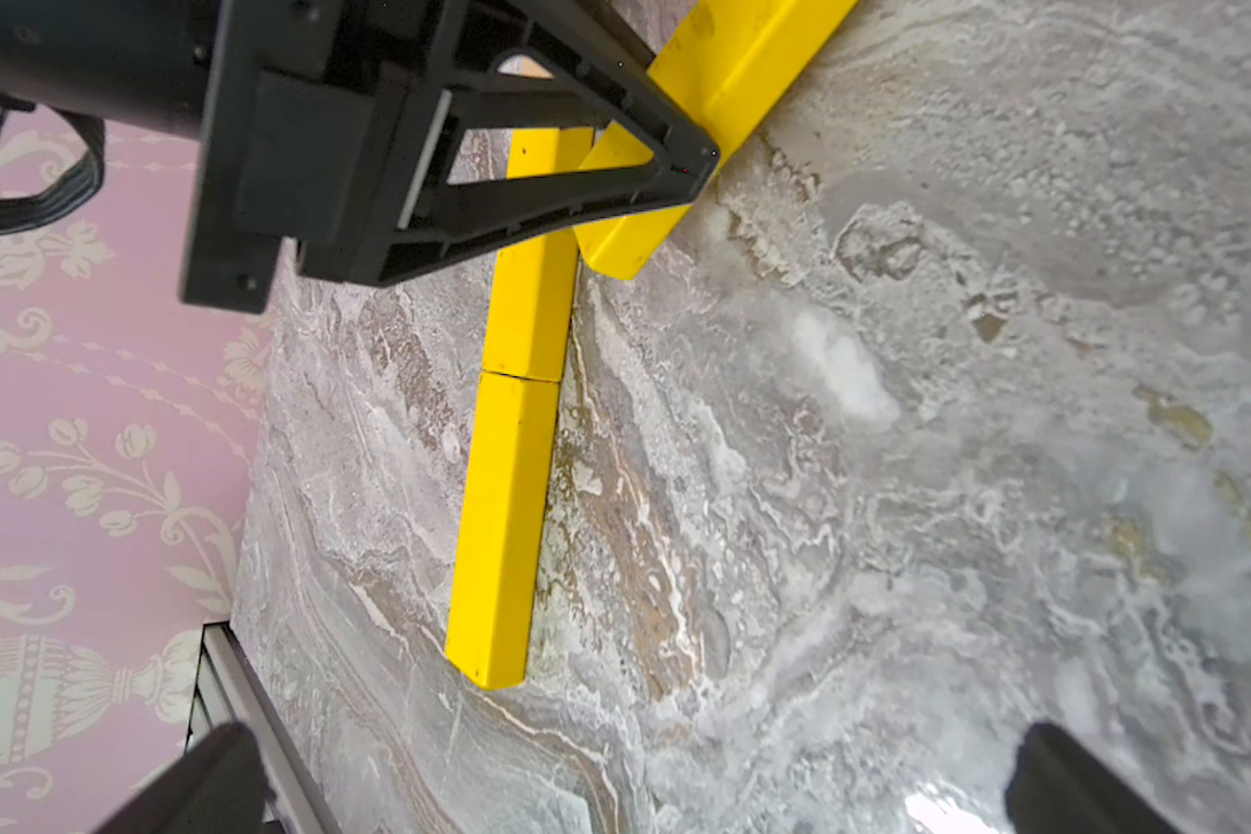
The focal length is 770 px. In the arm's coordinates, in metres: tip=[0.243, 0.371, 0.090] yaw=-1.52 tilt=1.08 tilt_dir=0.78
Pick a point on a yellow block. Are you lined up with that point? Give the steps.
Yellow block: at (508, 513)
Going straight down, the gripper lands at: (959, 700)
Gap right in the image ≈ -0.137 m
Gap up in the image ≈ 0.034 m
Image right, in the arm's axes = (cos(yaw), sin(yaw)) = (cos(-1.52), sin(-1.52)) = (0.051, -0.999)
Image up, in the arm's axes = (-sin(yaw), cos(yaw)) = (0.999, 0.051)
Move = gap right × image right + gap up × image up = -0.137 × (0.051, -0.999) + 0.034 × (0.999, 0.051) = (0.027, 0.139) m
New position = tip + move = (0.243, 0.371) + (0.027, 0.139) = (0.270, 0.510) m
Length of the move = √(0.027² + 0.139²) = 0.142 m
Lined up (within 0.02 m)? 0.142 ≥ 0.02, so no
